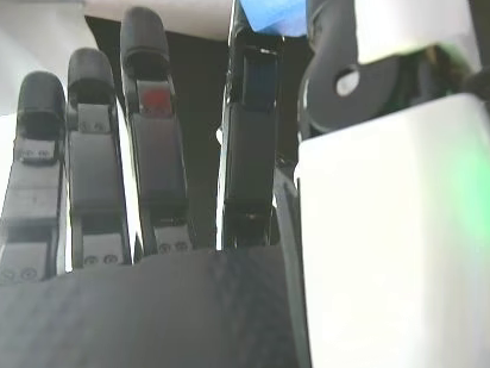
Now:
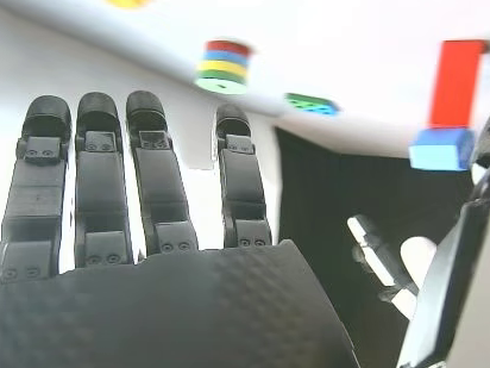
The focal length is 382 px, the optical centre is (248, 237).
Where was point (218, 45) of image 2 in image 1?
out of view
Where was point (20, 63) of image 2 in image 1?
out of view
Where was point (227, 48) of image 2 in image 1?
out of view
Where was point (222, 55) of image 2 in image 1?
out of view
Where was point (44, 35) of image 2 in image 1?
out of view
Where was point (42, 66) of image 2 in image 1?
out of view
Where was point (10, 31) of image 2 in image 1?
out of view
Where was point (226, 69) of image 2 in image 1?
out of view
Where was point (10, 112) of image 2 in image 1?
out of view
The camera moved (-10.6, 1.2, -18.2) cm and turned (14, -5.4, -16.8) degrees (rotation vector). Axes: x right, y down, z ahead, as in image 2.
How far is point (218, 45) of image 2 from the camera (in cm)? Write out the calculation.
In image 1: out of view, so can't triangulate
Depth by eye ≈ 34.9 cm
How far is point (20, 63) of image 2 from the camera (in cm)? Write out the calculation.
In image 1: out of view, so can't triangulate
Depth by eye ≈ 36.7 cm
